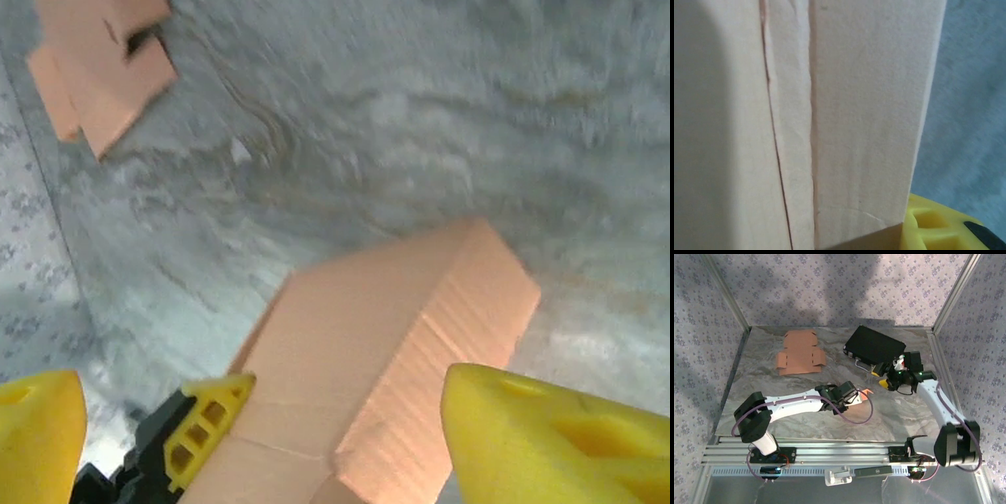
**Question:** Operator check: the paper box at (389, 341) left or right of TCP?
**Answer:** right

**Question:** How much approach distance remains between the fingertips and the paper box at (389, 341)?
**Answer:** about 6.6 centimetres

